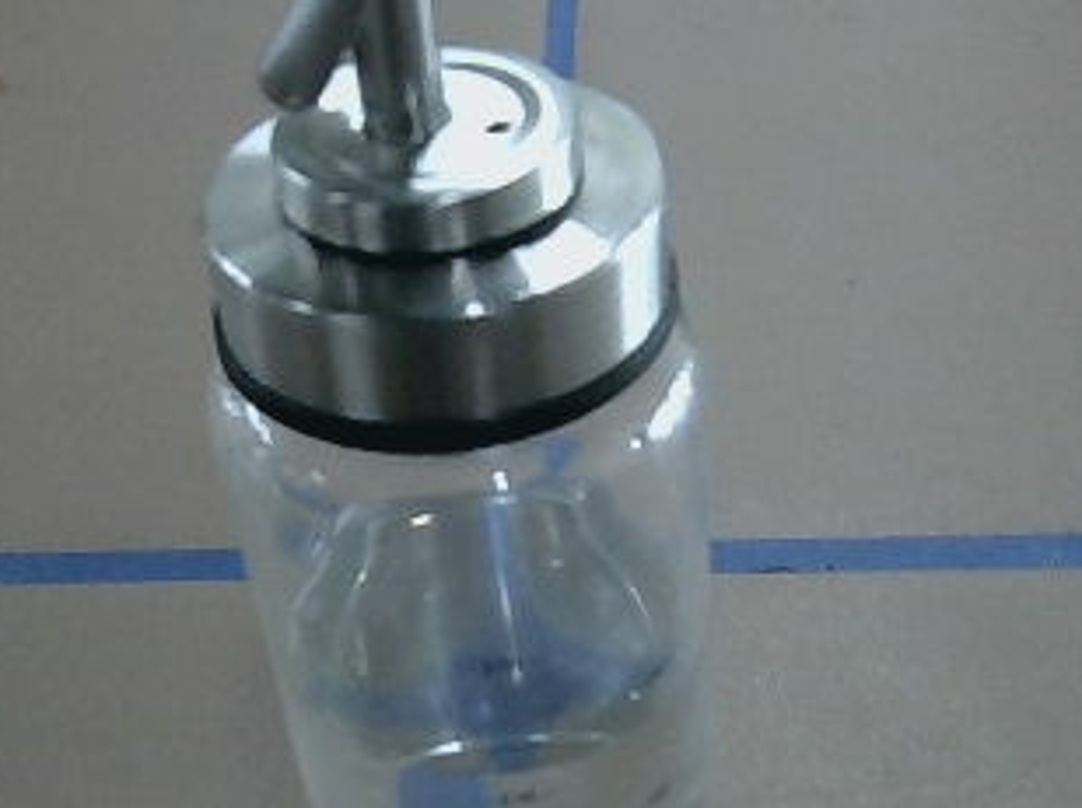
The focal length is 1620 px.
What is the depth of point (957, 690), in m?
0.33
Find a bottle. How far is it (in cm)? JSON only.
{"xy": [456, 397], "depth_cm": 16.6}
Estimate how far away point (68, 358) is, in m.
0.43
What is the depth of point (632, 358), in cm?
17.4
